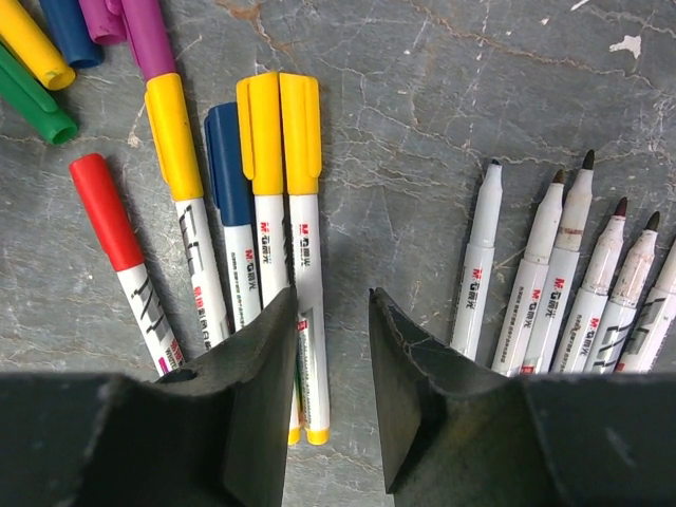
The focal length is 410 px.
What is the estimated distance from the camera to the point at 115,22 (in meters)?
0.13

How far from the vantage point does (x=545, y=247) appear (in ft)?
0.48

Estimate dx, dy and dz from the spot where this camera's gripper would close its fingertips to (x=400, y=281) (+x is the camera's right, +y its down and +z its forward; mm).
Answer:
(26, -7, 10)

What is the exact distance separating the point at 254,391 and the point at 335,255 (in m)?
0.09

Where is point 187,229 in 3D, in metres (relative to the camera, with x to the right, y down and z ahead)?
(-0.053, -0.009, 0.146)

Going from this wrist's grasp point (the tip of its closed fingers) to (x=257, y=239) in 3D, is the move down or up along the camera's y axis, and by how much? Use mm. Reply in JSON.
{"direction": "up", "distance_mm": 23}

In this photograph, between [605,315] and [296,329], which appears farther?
[605,315]

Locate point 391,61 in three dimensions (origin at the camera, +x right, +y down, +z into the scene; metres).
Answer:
(0.019, -0.067, 0.143)

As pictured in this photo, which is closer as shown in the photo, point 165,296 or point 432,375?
point 432,375

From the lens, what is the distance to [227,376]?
7.3 cm

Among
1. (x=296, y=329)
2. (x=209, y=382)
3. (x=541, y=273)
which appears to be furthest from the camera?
(x=541, y=273)

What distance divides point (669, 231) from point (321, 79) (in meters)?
0.14

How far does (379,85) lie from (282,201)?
0.05 metres

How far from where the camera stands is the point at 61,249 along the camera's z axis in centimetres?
15.7

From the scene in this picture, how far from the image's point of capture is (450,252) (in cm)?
15.7

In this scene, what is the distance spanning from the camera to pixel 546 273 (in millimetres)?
150

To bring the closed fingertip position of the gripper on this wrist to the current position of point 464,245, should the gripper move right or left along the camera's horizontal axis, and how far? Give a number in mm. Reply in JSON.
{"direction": "right", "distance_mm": 50}

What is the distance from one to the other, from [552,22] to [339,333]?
135mm

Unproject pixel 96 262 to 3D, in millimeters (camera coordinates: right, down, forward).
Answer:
(-93, 3, 158)

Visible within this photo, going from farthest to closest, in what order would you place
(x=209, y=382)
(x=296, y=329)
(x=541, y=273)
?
(x=541, y=273)
(x=296, y=329)
(x=209, y=382)

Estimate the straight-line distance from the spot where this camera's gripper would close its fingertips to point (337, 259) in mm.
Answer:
17

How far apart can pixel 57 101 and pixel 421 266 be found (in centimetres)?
14.6

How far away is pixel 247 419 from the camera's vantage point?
0.06 meters

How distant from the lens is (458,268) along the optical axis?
0.16 meters

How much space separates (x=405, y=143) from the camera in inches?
5.85

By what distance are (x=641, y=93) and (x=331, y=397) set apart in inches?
6.38

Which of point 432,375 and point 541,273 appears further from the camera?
point 541,273
